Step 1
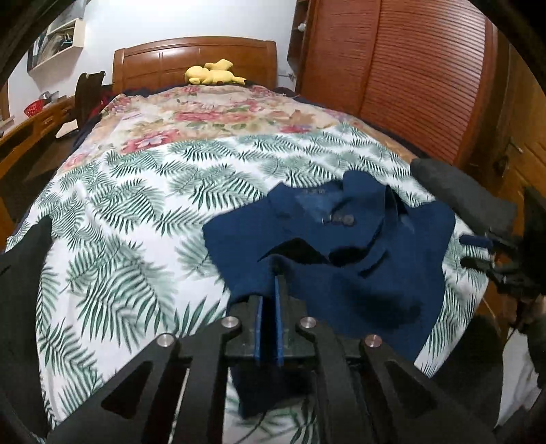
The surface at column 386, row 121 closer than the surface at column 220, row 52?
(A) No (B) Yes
B
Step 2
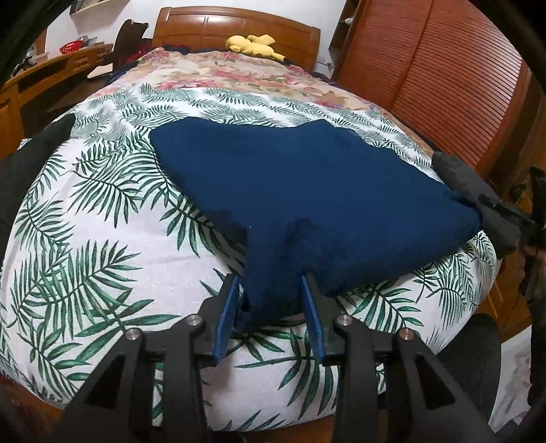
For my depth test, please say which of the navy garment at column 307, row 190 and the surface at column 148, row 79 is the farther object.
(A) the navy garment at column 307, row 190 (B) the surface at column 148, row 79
B
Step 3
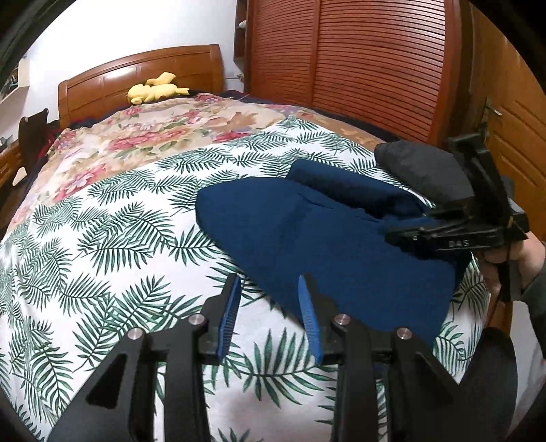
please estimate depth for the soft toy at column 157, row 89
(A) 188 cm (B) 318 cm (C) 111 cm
C
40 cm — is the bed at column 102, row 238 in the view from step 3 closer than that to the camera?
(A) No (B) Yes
B
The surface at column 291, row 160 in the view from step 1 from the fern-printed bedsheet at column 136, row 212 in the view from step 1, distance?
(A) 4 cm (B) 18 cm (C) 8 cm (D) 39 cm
D
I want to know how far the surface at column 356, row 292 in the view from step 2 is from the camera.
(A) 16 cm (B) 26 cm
A
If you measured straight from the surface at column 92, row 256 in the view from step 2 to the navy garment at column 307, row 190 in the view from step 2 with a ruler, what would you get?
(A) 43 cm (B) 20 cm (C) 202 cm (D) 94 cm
B
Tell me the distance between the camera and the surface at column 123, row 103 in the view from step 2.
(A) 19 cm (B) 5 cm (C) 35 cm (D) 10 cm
C
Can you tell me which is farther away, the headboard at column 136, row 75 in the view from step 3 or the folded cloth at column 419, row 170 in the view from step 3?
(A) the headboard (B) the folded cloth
A
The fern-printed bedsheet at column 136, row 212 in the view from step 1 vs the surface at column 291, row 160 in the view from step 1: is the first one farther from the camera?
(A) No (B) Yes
A
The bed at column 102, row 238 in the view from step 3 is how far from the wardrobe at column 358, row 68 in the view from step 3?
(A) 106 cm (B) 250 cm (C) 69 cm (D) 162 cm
A
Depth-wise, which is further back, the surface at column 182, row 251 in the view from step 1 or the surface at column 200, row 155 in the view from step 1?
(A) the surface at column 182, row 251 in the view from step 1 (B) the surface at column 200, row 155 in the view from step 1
B
